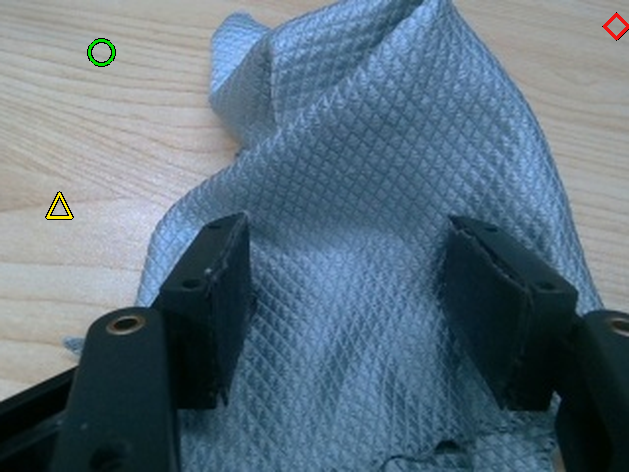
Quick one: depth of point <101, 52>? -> about 0.156 meters
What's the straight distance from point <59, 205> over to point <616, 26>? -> about 0.215 meters
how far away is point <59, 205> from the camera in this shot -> about 0.125 meters
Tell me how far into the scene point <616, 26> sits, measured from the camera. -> about 0.171 meters
